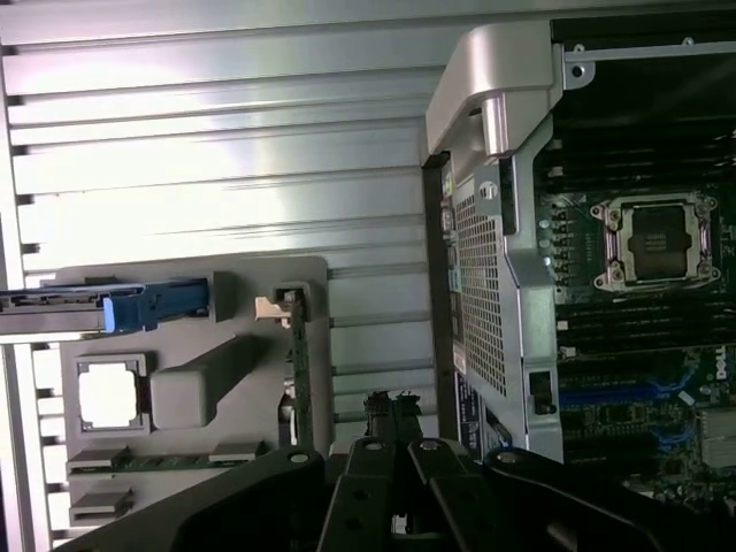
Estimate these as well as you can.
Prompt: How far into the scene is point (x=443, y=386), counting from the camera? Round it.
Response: It's roughly 36 centimetres from the lens.

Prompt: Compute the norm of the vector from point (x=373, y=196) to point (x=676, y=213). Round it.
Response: It's about 24 centimetres.

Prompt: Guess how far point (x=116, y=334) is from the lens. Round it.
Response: Roughly 22 centimetres from the viewpoint.

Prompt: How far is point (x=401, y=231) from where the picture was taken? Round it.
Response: The depth is 37 centimetres.

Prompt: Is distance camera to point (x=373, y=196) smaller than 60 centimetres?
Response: Yes.

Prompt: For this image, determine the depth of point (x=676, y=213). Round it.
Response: Its depth is about 35 centimetres.

